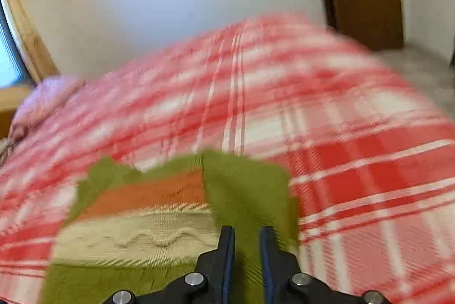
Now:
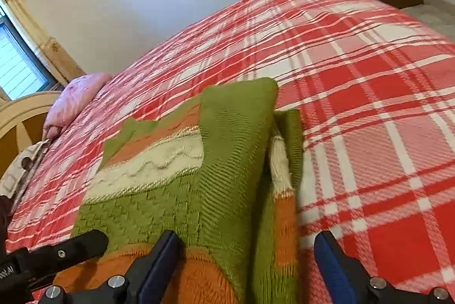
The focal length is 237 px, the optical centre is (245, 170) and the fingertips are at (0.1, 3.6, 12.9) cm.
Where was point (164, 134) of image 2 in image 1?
[160, 201]
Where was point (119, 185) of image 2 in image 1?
[104, 252]
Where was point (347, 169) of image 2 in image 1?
[344, 273]
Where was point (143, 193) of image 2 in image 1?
[137, 270]
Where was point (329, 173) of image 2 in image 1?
[326, 274]
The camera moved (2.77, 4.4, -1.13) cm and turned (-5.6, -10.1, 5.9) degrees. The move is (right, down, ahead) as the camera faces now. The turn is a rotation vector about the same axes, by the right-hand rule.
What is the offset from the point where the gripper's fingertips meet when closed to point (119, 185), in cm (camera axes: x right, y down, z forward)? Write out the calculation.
Match in image 1: (104, 252)
Lens distortion: too large to triangulate
Estimated depth ≈ 17.4 cm
Right of the camera ≈ -10.3 cm
Down from the camera ≈ 1.2 cm
Offset = (right, down, depth) − fingertips = (-10.3, 1.2, 17.4) − (0.1, 3.6, 12.9) = (-10.4, -2.4, 4.5) cm
Between the fingers? no
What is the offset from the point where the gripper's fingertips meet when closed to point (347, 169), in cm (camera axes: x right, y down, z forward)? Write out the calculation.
Match in image 1: (344, 273)
Lens distortion: too large to triangulate
Estimated depth ≈ 13.6 cm
Right of the camera ≈ 6.2 cm
Down from the camera ≈ -0.1 cm
Offset = (right, down, depth) − fingertips = (6.2, -0.1, 13.6) − (0.1, 3.6, 12.9) = (6.1, -3.7, 0.7) cm
Between the fingers? no
